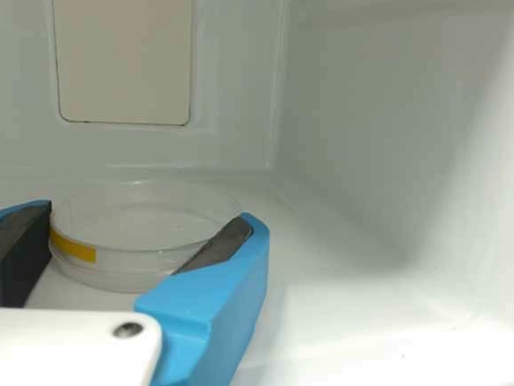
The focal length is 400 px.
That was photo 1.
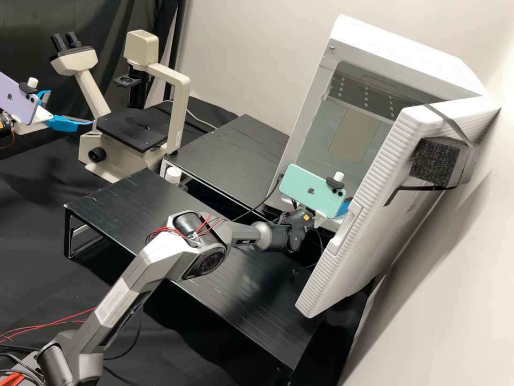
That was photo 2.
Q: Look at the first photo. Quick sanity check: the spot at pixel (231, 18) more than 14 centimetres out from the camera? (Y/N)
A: Y
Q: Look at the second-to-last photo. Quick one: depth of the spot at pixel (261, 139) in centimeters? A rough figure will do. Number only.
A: 33
